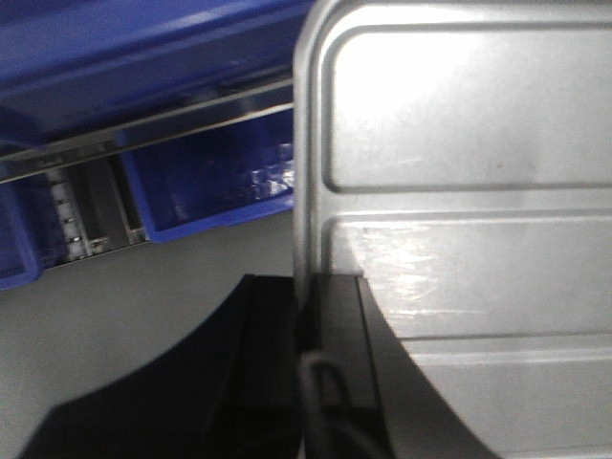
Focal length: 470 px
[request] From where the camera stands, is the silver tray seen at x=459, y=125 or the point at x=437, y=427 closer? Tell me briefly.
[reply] I'd say the point at x=437, y=427.
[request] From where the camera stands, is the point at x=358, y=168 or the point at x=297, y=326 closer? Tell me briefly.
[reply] I'd say the point at x=297, y=326.
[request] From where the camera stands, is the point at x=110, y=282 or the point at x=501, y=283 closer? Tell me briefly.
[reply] I'd say the point at x=501, y=283.
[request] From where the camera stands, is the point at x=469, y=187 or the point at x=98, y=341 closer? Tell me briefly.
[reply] I'd say the point at x=469, y=187.
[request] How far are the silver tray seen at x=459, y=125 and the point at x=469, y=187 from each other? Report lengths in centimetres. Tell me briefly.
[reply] ~1.7 cm
